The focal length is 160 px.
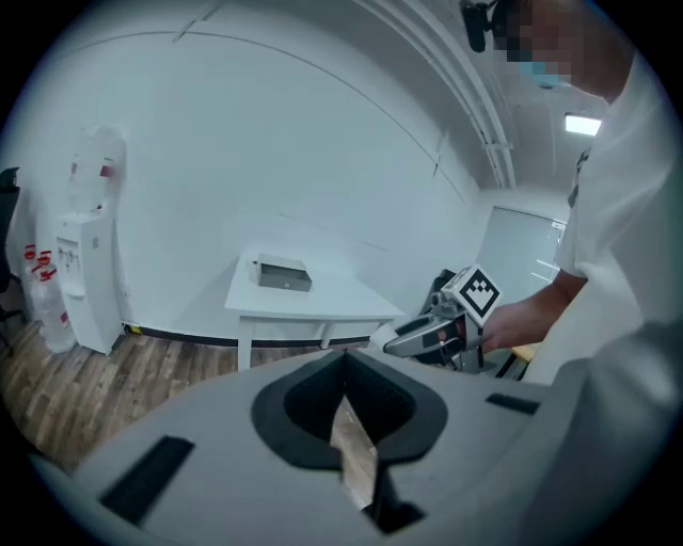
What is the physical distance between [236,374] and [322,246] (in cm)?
103.0

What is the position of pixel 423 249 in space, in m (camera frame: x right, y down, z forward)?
(0.834, -0.248, 1.563)

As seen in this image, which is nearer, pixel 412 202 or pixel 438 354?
pixel 438 354

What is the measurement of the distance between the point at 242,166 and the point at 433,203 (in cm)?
159.9

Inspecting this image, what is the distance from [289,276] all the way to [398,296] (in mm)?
1291

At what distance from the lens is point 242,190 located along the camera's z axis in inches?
28.43

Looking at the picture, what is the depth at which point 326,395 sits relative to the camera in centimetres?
8.1

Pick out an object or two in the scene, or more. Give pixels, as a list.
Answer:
- water dispenser [91, 283]

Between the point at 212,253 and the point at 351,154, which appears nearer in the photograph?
the point at 212,253

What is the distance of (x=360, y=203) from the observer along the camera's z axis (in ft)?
3.485

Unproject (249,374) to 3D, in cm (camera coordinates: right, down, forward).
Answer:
(-4.8, 5.3, 6.8)

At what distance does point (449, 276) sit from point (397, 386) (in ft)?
7.528

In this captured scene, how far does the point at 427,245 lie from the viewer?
5.188 feet

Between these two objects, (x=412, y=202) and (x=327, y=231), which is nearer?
(x=327, y=231)

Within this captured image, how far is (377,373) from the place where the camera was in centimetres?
7.6

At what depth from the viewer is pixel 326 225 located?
1018 mm

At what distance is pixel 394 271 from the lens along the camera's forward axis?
1.481 meters

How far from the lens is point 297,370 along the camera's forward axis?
0.252 feet
